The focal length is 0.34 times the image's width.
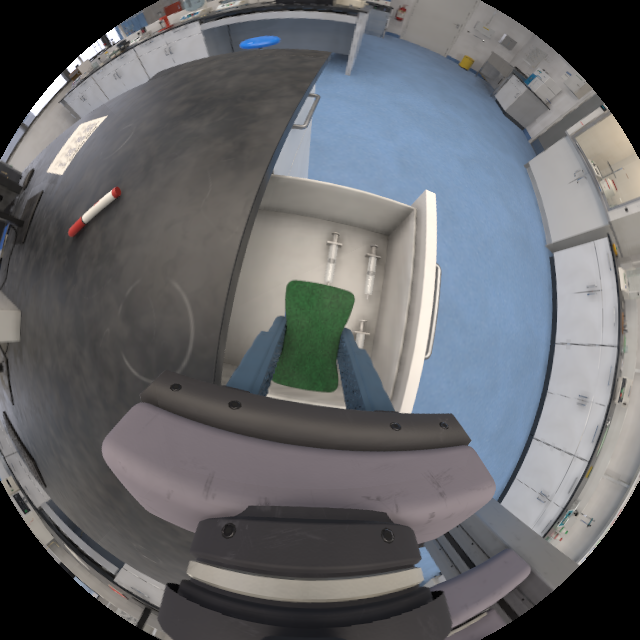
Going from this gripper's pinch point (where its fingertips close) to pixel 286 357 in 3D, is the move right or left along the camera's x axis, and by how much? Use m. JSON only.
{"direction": "left", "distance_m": 0.022}

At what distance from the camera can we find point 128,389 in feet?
0.606

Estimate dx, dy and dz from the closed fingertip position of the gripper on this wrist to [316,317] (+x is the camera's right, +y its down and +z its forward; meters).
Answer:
(0.004, -0.015, -0.018)

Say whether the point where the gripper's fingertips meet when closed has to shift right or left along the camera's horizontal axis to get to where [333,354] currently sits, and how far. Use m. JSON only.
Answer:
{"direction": "right", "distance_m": 0.019}

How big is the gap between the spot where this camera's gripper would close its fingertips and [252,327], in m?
0.196

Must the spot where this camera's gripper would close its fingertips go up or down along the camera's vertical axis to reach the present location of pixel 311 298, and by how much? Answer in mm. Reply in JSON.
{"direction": "up", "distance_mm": 32}

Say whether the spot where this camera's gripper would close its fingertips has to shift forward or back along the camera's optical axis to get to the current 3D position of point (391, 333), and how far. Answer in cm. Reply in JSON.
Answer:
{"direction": "forward", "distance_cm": 10.5}

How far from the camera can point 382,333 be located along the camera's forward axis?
0.350 metres

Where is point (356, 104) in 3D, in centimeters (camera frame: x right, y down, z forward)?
(29.6, -174.9, 110.5)

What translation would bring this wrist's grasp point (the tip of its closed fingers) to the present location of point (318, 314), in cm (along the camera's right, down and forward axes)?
(0.6, -1.8, -1.7)

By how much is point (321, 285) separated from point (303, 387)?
0.306 ft

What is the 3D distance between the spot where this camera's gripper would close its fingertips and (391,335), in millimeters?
155

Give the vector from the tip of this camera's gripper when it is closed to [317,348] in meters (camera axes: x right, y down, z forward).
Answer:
(0.005, 0.012, -0.019)

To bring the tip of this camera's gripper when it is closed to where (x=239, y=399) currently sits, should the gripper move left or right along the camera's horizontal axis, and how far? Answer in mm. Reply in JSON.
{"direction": "left", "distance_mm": 21}

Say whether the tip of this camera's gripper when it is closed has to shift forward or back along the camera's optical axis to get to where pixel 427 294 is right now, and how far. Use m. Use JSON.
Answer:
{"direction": "forward", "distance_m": 0.045}

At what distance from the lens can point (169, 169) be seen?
196mm

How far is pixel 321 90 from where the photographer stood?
42.80 inches

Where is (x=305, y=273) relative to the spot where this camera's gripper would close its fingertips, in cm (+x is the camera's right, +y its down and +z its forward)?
(-1.8, -9.6, 17.2)

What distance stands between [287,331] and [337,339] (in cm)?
4.4

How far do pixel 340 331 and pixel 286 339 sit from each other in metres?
0.048
